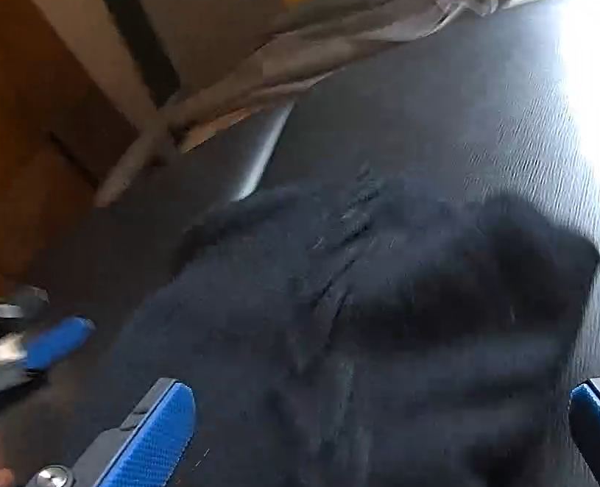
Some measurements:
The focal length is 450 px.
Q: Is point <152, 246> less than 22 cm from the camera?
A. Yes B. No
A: B
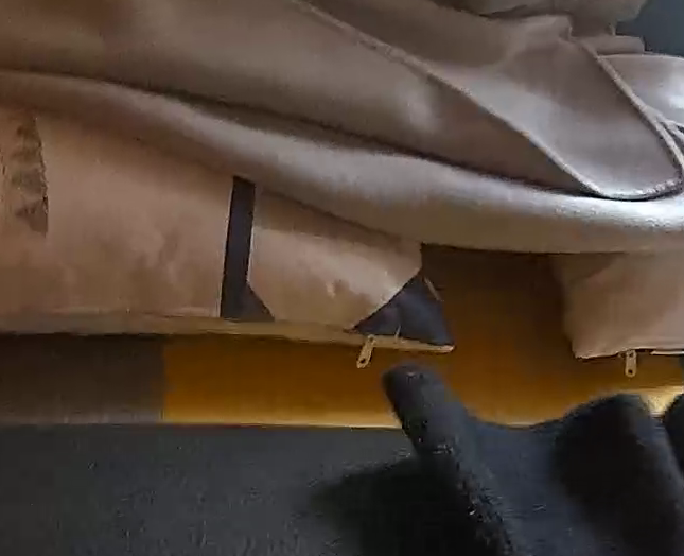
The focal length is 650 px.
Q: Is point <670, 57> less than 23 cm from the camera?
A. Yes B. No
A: B
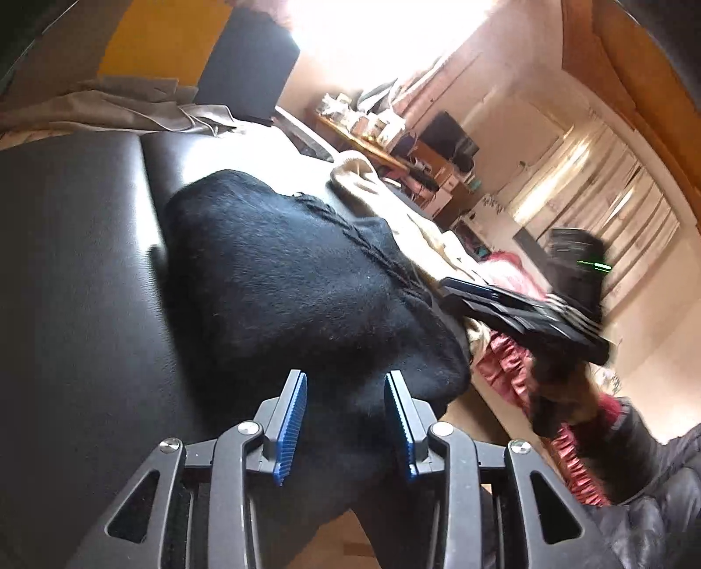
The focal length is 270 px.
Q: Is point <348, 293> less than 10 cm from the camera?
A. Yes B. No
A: B
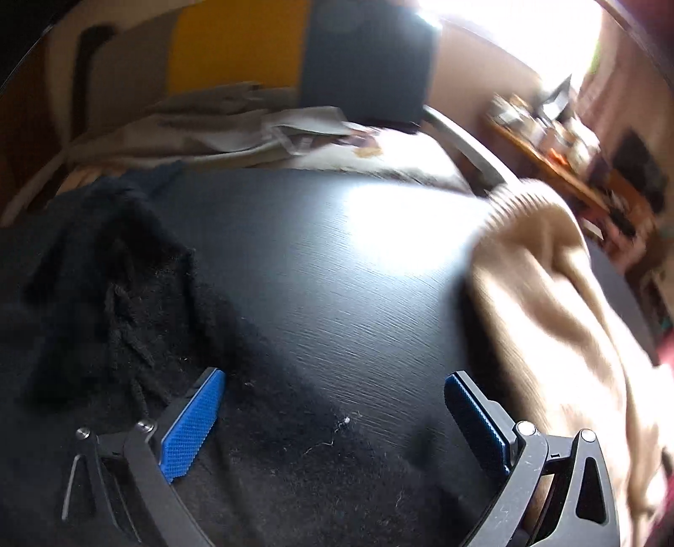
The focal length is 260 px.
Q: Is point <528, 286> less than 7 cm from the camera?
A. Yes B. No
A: B
